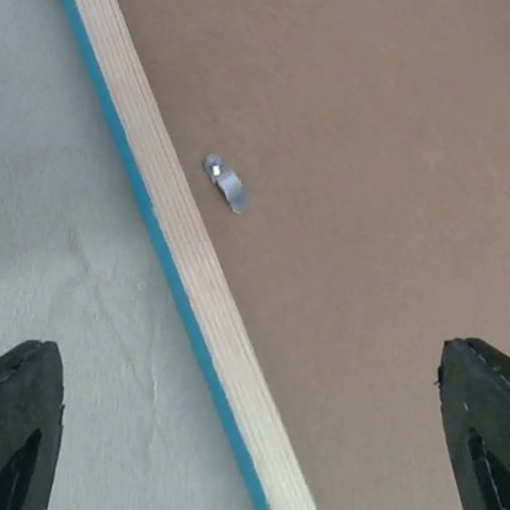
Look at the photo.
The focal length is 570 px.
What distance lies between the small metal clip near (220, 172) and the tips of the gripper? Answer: 12.8 centimetres
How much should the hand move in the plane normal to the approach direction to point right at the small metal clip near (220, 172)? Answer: left by 1.1 centimetres, down by 2.2 centimetres
